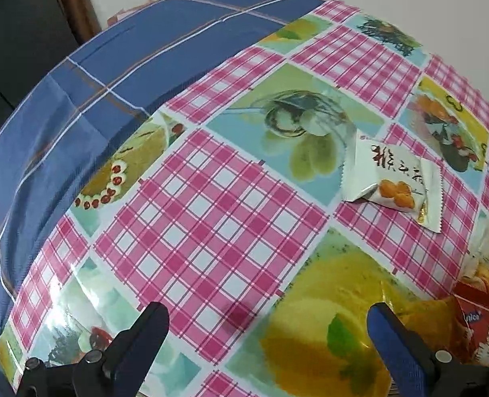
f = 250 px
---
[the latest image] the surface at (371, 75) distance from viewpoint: 219 mm
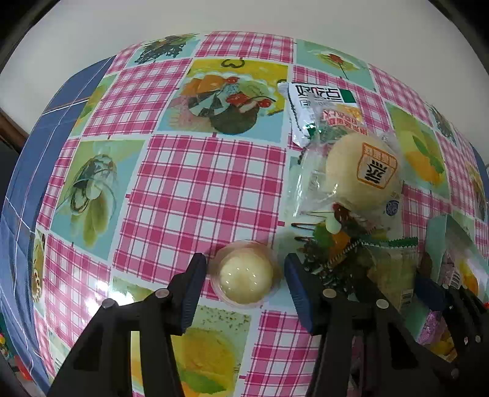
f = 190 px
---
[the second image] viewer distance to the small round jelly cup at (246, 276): 91 mm
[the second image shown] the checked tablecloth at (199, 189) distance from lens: 139 mm
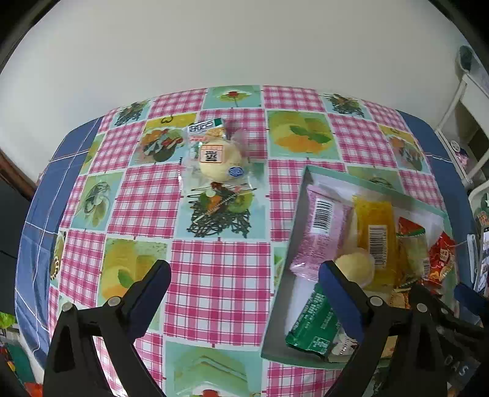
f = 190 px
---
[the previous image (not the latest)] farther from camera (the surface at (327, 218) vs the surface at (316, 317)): the surface at (327, 218)
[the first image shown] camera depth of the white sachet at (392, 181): 151 mm
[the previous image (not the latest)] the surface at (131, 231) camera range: 131 mm
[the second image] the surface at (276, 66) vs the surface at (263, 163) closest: the surface at (263, 163)
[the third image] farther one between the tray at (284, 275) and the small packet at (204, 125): the small packet
